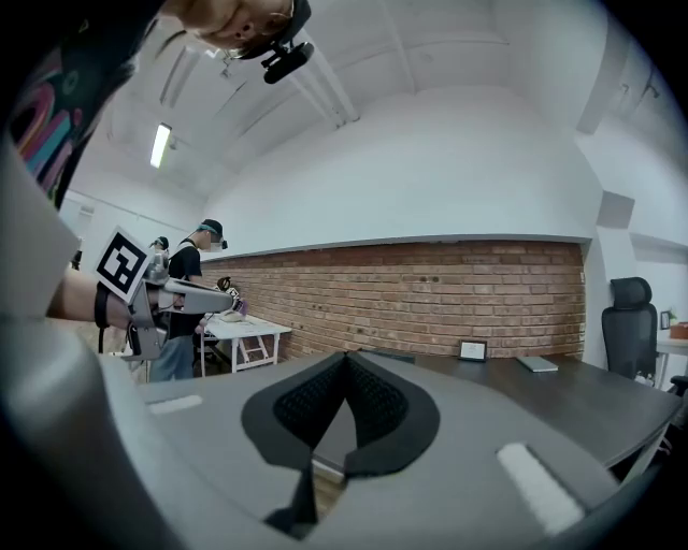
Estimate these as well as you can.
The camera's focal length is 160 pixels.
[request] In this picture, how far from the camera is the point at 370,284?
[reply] Depth: 104 cm.
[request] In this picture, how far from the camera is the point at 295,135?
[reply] Depth: 167 cm.
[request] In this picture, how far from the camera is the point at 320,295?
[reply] Depth: 120 cm.
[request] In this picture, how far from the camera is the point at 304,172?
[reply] Depth: 138 cm.
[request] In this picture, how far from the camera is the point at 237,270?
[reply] Depth: 184 cm.
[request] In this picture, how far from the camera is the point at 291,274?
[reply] Depth: 137 cm.
